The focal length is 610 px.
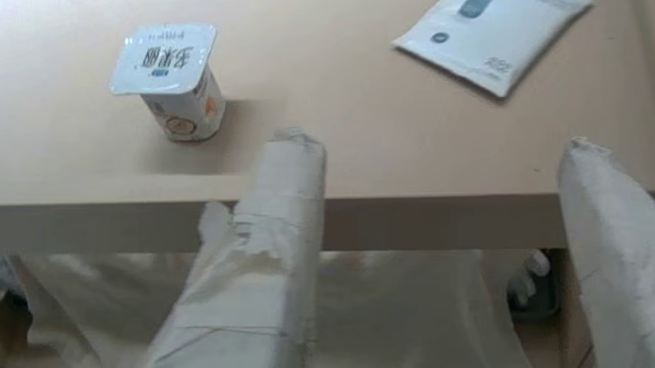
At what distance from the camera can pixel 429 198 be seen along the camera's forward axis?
15.08 inches

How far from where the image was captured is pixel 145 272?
2.715 ft

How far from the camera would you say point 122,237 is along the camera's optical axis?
46.7cm

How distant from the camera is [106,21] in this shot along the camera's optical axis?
20.98 inches

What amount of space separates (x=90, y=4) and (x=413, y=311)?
485 millimetres

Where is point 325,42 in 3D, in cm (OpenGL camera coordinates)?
(0.0, 10.8, -47.2)

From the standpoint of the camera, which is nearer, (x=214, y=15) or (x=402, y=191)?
(x=402, y=191)

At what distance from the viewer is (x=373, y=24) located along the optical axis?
47.2 centimetres

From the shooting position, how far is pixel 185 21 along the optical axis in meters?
0.515

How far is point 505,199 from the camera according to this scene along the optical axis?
376 millimetres

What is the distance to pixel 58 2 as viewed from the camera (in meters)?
0.559

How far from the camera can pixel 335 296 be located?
0.773 m

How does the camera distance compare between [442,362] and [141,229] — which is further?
[442,362]

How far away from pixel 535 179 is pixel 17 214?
0.358 meters

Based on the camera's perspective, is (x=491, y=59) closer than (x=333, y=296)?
Yes

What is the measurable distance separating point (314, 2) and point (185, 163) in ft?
0.562

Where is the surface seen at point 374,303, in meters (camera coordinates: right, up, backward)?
(0.060, -0.150, -0.764)

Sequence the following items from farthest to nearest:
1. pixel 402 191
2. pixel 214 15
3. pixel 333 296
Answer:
pixel 333 296 > pixel 214 15 > pixel 402 191

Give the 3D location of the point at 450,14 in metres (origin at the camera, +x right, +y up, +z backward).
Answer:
(0.094, 0.128, -0.458)

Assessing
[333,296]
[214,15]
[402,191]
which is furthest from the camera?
[333,296]

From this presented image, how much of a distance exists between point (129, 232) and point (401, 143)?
0.208m

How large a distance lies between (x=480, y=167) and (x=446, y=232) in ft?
0.180

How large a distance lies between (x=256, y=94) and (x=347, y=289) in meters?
0.372
